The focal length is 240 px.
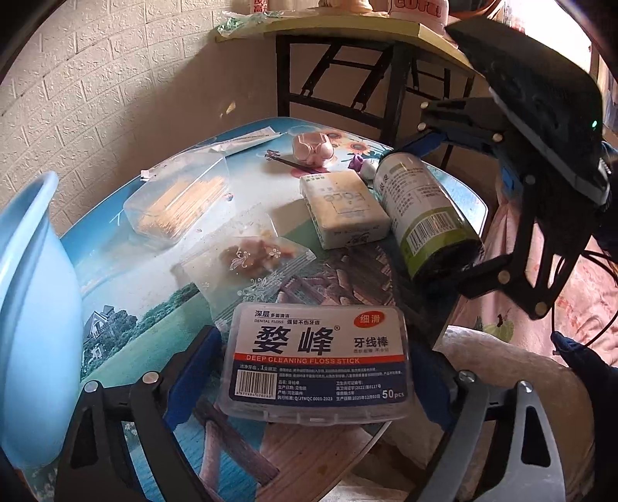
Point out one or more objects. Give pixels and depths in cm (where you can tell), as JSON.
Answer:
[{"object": "folding table", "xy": [367, 28]}, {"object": "floss stick box", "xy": [318, 365], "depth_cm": 8.5}]

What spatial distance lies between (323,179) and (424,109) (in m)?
0.108

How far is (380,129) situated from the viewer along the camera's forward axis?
0.476 meters

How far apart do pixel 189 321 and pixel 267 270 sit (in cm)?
5.6

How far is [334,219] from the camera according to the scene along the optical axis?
5.71 inches

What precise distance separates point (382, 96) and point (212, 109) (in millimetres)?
505

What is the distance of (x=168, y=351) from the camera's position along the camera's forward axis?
0.364 ft

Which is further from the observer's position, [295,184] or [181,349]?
[295,184]

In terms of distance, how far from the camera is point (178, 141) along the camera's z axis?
573 millimetres

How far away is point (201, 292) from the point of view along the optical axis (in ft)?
0.441

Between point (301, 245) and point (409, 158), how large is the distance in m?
0.101

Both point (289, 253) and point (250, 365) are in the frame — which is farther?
point (289, 253)

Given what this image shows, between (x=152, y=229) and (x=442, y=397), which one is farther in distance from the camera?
(x=152, y=229)

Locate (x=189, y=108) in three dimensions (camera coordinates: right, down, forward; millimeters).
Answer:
(-350, -453, 529)

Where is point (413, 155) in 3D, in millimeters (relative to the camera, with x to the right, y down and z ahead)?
(79, -80, 153)

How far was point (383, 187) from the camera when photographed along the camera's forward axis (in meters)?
0.156

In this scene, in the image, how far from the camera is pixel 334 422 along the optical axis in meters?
0.072

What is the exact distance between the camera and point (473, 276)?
0.339 feet
